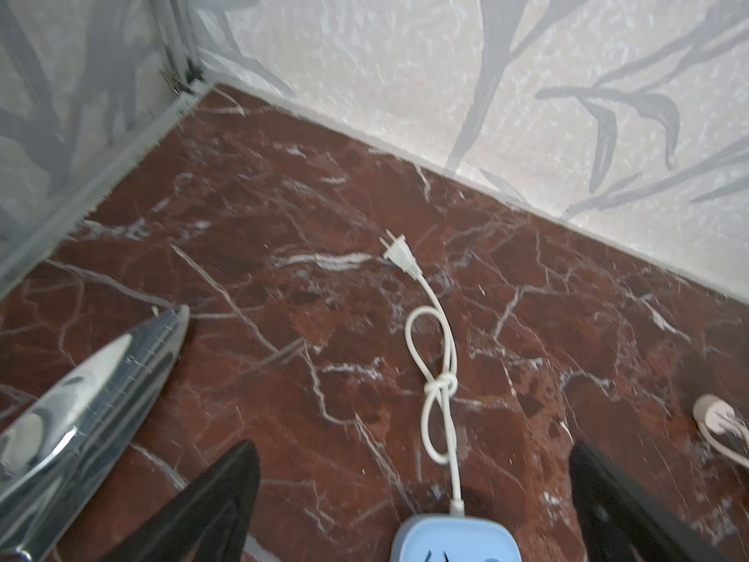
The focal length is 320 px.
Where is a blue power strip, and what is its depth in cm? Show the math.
Pixel: (431, 537)
Edge pixels: (394, 538), (513, 538)
Span in the image = 513 - 394 = 119 px
True span ~ 9.2 cm
Depth = focal length * true span / span in the image = 320 * 9.2 / 119 = 24.7 cm
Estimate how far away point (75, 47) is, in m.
0.310
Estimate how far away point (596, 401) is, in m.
0.357
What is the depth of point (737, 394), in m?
0.428
